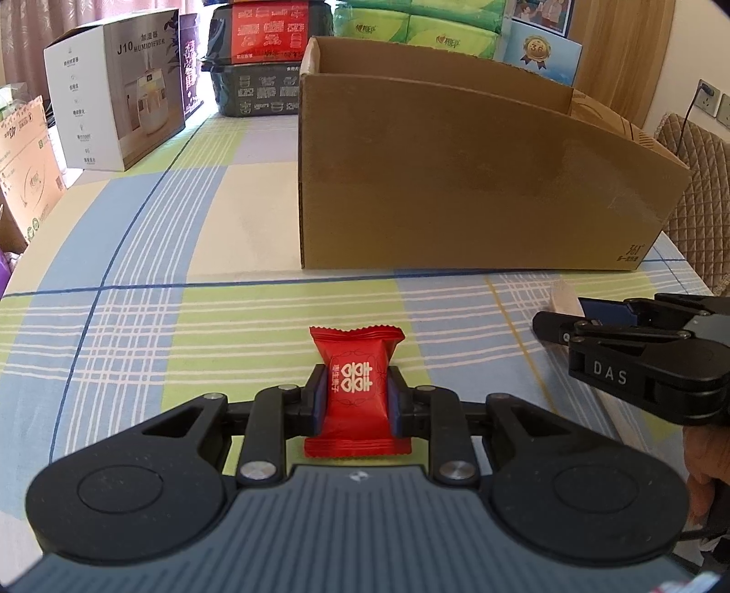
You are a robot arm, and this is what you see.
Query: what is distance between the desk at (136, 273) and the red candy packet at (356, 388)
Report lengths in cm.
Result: 18.5 cm
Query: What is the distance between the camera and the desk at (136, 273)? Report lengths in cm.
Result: 21.1 cm
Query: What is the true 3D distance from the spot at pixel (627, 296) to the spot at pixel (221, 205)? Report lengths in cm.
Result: 38.3 cm
